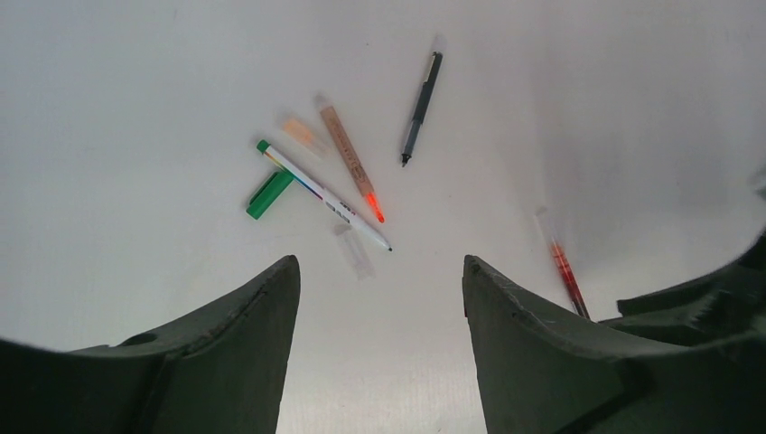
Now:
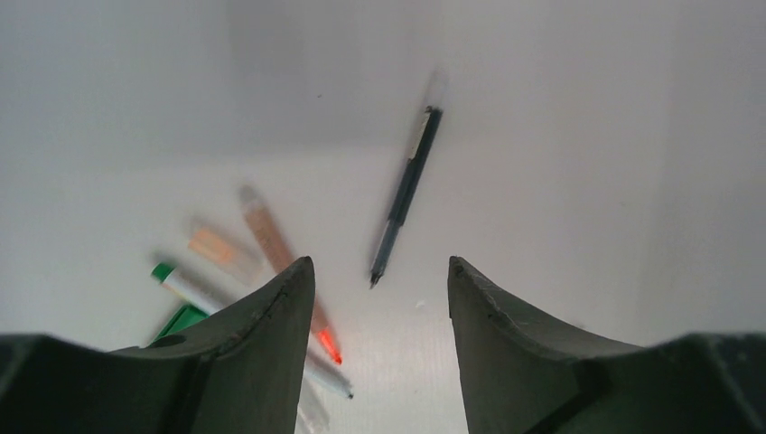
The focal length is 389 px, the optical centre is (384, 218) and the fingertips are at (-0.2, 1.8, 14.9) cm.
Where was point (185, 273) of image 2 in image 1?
[279, 147]
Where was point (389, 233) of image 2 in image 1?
[414, 129]
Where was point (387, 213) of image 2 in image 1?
[411, 115]
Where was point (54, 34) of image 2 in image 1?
out of view
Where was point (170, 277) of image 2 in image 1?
[268, 149]
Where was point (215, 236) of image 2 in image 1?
[299, 125]
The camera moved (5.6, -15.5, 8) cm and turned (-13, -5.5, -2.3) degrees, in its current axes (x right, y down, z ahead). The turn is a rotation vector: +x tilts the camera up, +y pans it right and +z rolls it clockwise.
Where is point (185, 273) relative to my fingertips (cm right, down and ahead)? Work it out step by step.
Same point in image 1: (279, 147)
Lens distortion: small
With the camera's turn undone = (279, 147) rotated by (13, 5.5, 2.3) degrees = (317, 49)
Parallax in y = 49 - 273 = -224 px
Pixels from centre = 49 - 218 = -169 px
Depth = (focal length × move down - pixels from centre × move ahead) / parallax = (389 × (-15.5) - (-169) × 8) / (-224) = (-6029.5 - (-1352)) / (-224) = -4677.5 / (-224) = 20.9 cm
Right of the camera = (x - centre x) × depth / focal length = (185 - 384) × 20.9 / 389 = -10.7 cm
Down from the camera = (y - centre y) × depth / focal length = (273 - 218) × 20.9 / 389 = 3.0 cm
From the fingertips = (right, down, depth) - fingertips = (-10.7, 3.0, 20.9) - (-0.2, 1.8, 14.9) = (-10.5, 1.2, 6.0) cm
Between the fingers? no
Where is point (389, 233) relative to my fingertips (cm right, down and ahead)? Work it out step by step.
Same point in image 1: (414, 129)
Lens distortion: small
With the camera's turn undone = (414, 129) rotated by (13, 5.5, 2.3) degrees = (462, 29)
Parallax in y = 29 - 233 = -204 px
Pixels from centre = 29 - 218 = -189 px
Depth = (focal length × move down - pixels from centre × move ahead) / parallax = (389 × (-15.5) - (-189) × 8) / (-204) = (-6029.5 - (-1512)) / (-204) = -4517.5 / (-204) = 22.1 cm
Right of the camera = (x - centre x) × depth / focal length = (389 - 384) × 22.1 / 389 = 0.3 cm
Down from the camera = (y - centre y) × depth / focal length = (233 - 218) × 22.1 / 389 = 0.9 cm
From the fingertips = (right, down, depth) - fingertips = (0.3, 0.9, 22.1) - (-0.2, 1.8, 14.9) = (0.5, -0.9, 7.2) cm
Between the fingers? no
